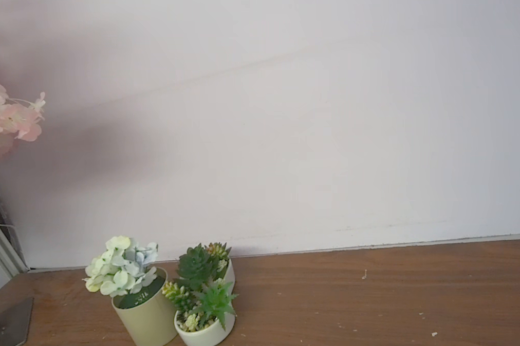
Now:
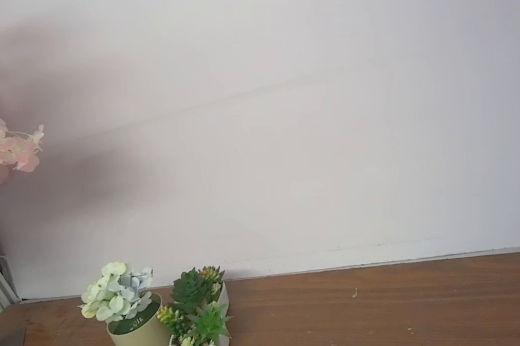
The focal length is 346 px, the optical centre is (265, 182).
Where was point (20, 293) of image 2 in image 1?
[28, 262]
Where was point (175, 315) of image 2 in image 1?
[180, 291]
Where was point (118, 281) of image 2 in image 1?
[123, 255]
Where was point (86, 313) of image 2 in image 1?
[90, 287]
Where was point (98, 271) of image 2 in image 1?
[102, 245]
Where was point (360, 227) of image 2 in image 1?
[372, 207]
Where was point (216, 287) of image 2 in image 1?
[222, 264]
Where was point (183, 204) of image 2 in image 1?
[190, 178]
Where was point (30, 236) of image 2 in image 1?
[36, 207]
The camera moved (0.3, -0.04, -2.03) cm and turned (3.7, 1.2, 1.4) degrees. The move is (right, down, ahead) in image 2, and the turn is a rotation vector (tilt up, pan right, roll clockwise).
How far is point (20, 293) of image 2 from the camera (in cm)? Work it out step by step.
Match in image 1: (28, 262)
Lens distortion: small, but non-square pixels can throw off triangulation
Depth ≈ 82.0 cm
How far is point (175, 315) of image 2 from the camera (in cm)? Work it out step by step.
Match in image 1: (180, 291)
Lens distortion: small, but non-square pixels can throw off triangulation
Depth ≈ 48.6 cm
